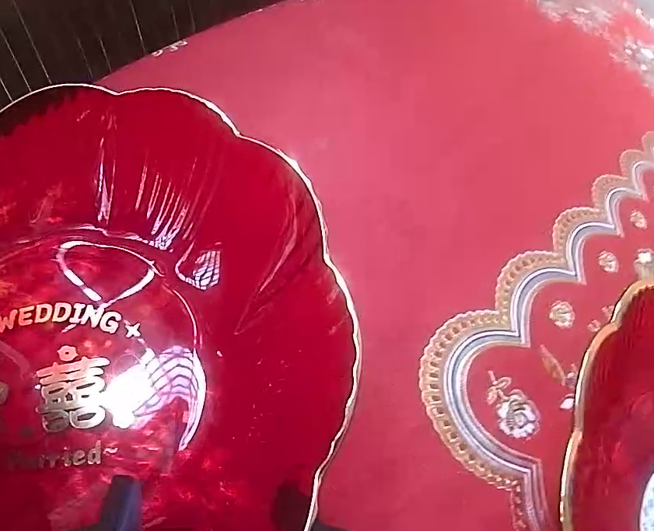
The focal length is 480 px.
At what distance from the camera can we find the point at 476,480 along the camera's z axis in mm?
136

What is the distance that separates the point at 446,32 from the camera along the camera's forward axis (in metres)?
0.280

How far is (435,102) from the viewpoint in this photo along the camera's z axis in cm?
23.4

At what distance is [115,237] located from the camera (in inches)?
6.26

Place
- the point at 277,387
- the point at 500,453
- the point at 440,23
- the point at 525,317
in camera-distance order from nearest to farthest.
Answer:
1. the point at 277,387
2. the point at 500,453
3. the point at 525,317
4. the point at 440,23

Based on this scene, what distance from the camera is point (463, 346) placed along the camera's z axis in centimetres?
16.1

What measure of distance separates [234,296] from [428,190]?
0.329 feet

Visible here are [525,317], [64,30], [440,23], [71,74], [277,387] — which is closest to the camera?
[277,387]

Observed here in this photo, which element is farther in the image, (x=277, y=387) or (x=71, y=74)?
(x=71, y=74)

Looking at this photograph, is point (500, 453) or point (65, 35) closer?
point (500, 453)

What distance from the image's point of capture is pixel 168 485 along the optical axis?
0.124m

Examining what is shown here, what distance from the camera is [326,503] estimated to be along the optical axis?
5.06 inches

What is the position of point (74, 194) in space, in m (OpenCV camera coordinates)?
(-0.090, -0.029, 0.157)

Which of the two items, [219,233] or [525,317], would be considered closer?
[219,233]

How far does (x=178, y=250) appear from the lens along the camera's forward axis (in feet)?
0.505

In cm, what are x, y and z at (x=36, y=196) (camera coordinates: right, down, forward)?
(-10.5, -3.0, 15.4)

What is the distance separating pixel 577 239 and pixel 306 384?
149mm

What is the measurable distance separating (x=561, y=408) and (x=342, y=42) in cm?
21.9

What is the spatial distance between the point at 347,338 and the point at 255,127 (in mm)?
139

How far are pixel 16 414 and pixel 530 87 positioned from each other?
30.2cm

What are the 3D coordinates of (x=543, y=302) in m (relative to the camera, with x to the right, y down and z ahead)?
(0.085, 0.010, 0.174)

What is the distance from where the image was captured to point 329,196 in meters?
0.192

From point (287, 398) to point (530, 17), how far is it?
353 millimetres
